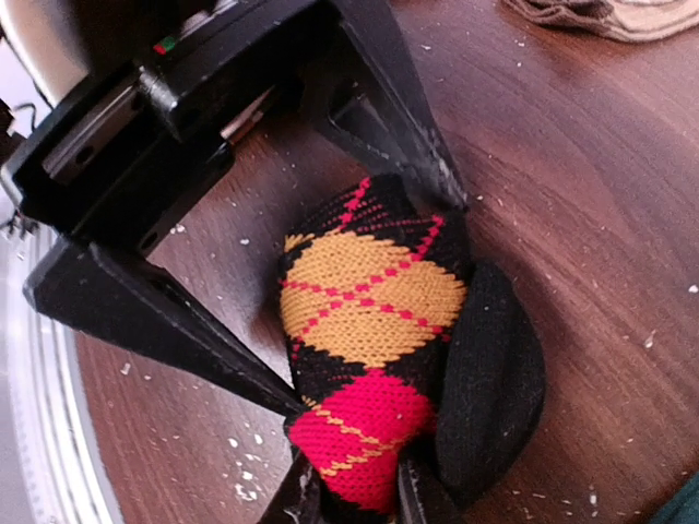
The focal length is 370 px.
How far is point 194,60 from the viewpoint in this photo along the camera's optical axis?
0.241 ft

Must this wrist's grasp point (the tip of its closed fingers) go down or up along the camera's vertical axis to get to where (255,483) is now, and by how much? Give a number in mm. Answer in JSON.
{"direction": "down", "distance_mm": 33}

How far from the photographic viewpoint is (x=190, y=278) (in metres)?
0.171

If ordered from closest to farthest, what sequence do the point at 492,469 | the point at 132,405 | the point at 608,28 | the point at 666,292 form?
the point at 492,469, the point at 666,292, the point at 608,28, the point at 132,405

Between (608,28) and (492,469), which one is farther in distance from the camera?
(608,28)

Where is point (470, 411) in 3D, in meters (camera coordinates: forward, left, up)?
(0.072, -0.024, -0.032)

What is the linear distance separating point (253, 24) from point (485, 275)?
0.087 metres

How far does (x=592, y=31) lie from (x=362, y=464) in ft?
0.634

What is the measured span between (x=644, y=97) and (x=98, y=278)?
0.198 m

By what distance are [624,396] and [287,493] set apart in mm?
100

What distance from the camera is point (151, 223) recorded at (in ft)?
0.353

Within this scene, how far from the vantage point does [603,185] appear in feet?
0.366

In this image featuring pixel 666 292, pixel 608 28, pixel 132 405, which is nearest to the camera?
pixel 666 292

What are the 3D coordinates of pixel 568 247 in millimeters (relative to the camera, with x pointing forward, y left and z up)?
(111, -72, 4)

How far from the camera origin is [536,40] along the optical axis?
14.1 centimetres

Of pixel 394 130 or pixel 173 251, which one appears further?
pixel 173 251

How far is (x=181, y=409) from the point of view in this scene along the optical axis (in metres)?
0.148

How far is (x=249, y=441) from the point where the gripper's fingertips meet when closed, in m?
0.061

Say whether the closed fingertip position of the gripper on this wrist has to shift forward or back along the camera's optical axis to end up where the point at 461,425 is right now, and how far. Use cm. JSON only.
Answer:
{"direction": "back", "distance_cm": 2.1}

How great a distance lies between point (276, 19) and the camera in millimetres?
79

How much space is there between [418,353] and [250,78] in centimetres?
8.1

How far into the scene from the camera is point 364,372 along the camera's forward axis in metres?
0.077

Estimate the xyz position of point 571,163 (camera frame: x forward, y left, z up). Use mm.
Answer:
(119, -80, 36)

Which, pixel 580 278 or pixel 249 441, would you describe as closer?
pixel 580 278

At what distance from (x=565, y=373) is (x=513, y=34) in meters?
0.154

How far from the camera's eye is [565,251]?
0.111 meters

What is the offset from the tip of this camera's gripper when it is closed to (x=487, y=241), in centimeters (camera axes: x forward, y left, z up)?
(3.1, -4.4, 6.1)
